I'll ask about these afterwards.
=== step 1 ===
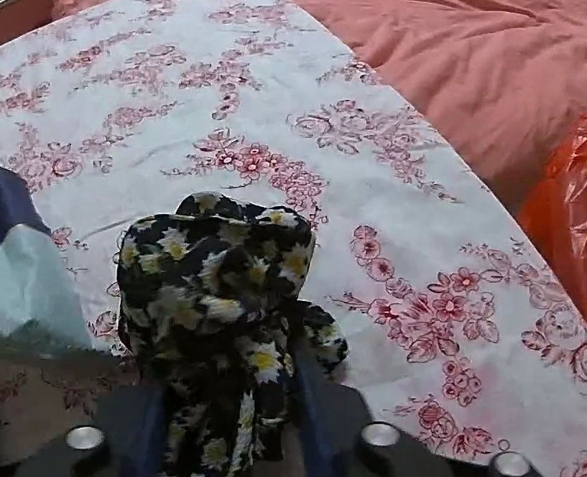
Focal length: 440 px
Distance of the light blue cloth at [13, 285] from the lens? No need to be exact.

around 11 cm

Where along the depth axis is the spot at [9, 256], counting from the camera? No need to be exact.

around 12 cm

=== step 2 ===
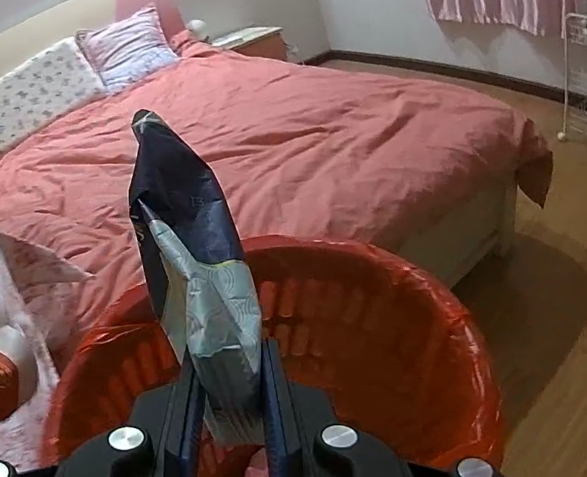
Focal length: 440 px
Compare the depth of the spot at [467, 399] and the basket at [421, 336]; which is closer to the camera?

the spot at [467, 399]

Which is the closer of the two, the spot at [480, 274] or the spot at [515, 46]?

the spot at [480, 274]

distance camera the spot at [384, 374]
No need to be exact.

around 34 cm

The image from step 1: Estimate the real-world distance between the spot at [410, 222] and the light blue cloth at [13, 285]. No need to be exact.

around 14 cm

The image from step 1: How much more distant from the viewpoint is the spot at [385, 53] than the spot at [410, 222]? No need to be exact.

around 55 cm

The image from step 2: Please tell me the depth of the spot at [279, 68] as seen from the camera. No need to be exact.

around 157 cm

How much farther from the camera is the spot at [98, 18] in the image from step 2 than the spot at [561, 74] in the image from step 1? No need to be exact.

130 cm

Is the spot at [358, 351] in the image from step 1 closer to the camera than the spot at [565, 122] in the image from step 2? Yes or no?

yes

